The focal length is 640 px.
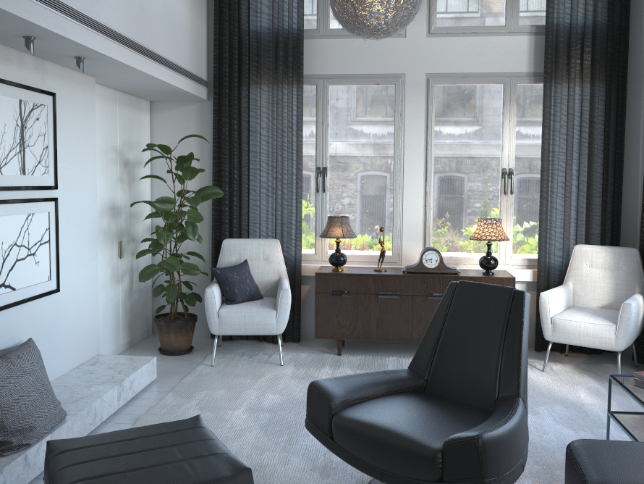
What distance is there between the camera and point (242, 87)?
494cm

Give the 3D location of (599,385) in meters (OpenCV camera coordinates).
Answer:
(1.74, 0.89, 4.04)

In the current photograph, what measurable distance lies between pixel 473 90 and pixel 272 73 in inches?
60.4

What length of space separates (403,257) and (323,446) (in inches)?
87.1

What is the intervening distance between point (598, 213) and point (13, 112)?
12.7 feet

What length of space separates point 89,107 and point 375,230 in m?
2.28

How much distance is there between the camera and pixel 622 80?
461cm

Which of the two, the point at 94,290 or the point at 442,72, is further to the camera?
the point at 442,72

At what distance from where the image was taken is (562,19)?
4.58 metres

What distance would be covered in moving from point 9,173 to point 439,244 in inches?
122

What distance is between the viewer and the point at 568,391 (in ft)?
12.8

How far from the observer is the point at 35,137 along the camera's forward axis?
3.28m

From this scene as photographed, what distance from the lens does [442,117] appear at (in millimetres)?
4898

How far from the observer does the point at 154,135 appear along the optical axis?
514 cm

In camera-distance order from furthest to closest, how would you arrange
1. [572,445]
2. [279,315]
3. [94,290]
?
[279,315], [94,290], [572,445]

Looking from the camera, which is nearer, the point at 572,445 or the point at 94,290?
the point at 572,445

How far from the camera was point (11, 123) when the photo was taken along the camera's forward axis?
307 centimetres

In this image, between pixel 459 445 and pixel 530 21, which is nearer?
pixel 459 445

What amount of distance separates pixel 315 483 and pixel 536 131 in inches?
129

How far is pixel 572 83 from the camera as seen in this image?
461cm

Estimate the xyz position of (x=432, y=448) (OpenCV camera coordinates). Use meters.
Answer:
(0.37, 0.70, 2.19)

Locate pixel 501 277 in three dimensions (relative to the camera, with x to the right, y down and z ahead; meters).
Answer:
(1.24, 0.24, 4.45)

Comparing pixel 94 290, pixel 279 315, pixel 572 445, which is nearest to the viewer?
pixel 572 445
